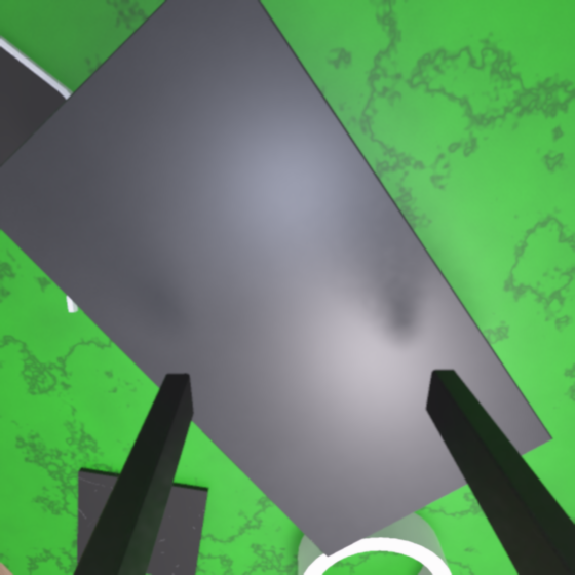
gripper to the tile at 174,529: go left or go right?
left

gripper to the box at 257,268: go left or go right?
left

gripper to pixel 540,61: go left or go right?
right

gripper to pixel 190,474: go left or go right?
left

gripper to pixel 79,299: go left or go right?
left

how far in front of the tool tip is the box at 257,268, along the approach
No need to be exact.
3 cm

